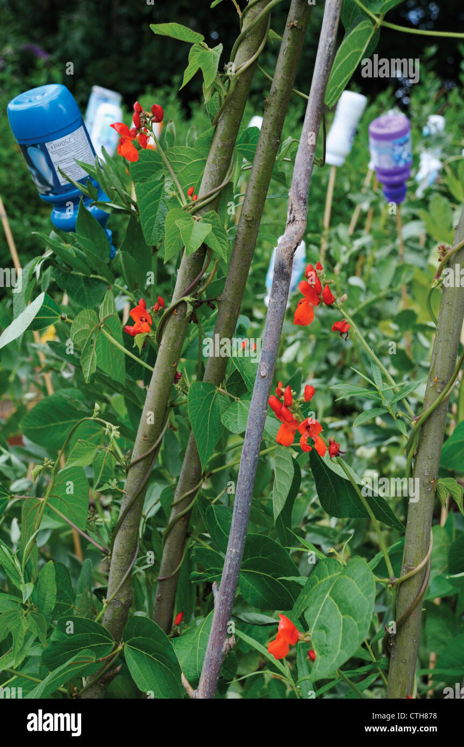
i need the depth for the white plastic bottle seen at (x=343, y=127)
Around 217.4 centimeters.
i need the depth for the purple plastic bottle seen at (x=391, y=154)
Around 206.4 centimeters.
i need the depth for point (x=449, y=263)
Around 120.2 centimeters.
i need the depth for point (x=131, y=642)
Around 128.7 centimeters.
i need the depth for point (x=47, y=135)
Around 144.1 centimeters.
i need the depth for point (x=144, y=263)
Around 152.0 centimeters.
